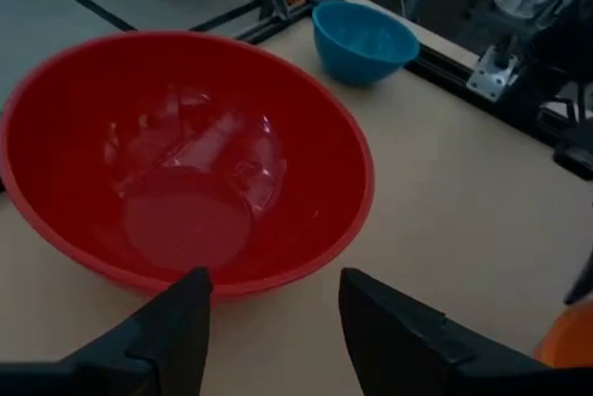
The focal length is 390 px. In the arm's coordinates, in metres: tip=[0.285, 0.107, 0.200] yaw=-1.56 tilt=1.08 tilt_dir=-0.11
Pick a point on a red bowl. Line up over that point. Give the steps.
Red bowl: pixel (185, 169)
Spot straight below the gripper: below the image
Error right in the image ~ -0.037 m
Error up in the image ~ 0.218 m
Image right, in the arm's axes = (cos(yaw), sin(yaw)) = (cos(-1.56), sin(-1.56)) = (0.011, -1.000)
Image up, in the arm's axes = (-sin(yaw), cos(yaw)) = (1.000, 0.011)
Move = error right * image right + error up * image up = -0.037 * (0.011, -1.000) + 0.218 * (1.000, 0.011) = (0.218, 0.039) m
Target = tip + move = (0.285, 0.107) + (0.218, 0.039) = (0.503, 0.146) m
Distance to move = sqrt(0.218**2 + 0.039**2) = 0.221 m
Lined up before the move (within 0.02 m)? 0.221 >= 0.02, so no
